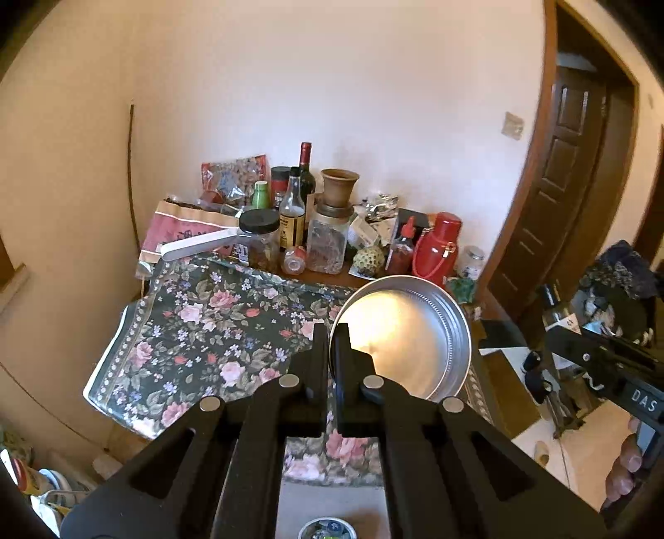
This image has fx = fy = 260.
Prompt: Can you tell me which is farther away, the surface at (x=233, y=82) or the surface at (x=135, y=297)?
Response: The surface at (x=135, y=297), it's more distant.

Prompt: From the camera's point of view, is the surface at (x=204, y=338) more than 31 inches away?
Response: Nope.

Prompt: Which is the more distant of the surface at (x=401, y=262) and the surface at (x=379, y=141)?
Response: The more distant is the surface at (x=379, y=141).

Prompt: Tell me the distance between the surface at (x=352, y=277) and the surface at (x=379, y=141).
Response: About 17.6 inches, straight-line.

